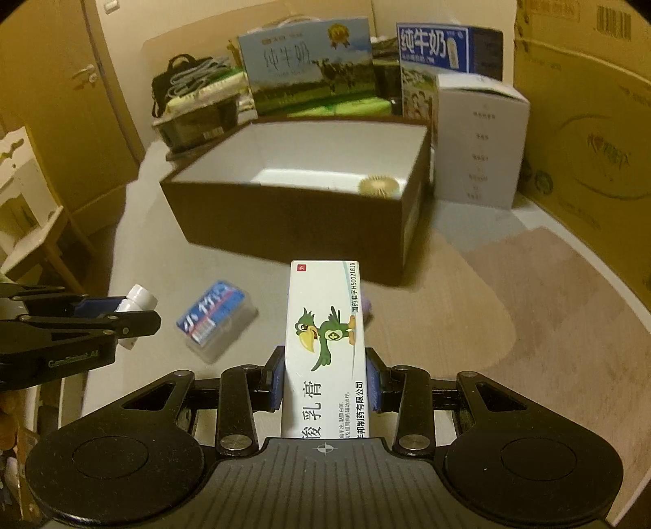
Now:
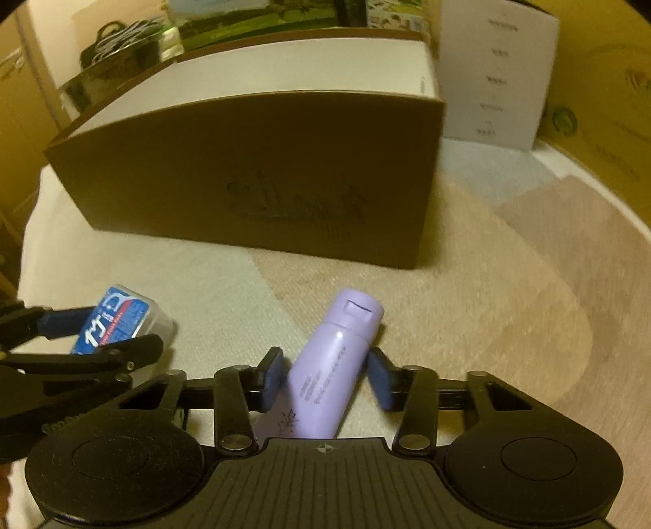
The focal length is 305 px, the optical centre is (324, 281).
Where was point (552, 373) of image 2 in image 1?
[476, 355]
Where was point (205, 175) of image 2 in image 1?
[280, 223]
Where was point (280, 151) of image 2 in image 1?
[323, 216]
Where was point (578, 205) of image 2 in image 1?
[537, 251]
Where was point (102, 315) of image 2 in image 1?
[208, 294]
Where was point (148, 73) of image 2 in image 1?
[231, 132]
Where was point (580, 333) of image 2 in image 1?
[506, 335]
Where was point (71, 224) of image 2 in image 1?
[165, 235]
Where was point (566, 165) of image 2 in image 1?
[540, 219]
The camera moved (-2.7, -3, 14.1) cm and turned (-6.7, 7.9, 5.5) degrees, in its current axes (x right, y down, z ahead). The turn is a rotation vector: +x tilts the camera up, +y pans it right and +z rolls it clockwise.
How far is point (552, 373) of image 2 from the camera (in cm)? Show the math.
Same point in image 1: (476, 355)
Lens distortion: too large to triangulate
Depth by eye ≈ 14.2 cm
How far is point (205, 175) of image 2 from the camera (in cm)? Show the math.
Same point in image 1: (280, 223)
Lens distortion: too large to triangulate
Depth by eye ≈ 16.9 cm
